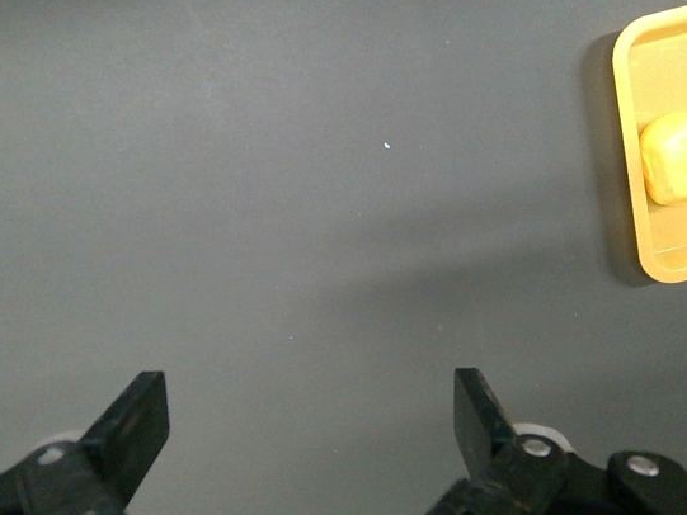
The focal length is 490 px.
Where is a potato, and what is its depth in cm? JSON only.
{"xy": [681, 157], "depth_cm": 44.5}
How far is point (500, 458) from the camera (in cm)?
10.5
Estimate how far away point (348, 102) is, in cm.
48.1
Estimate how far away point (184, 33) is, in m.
0.47
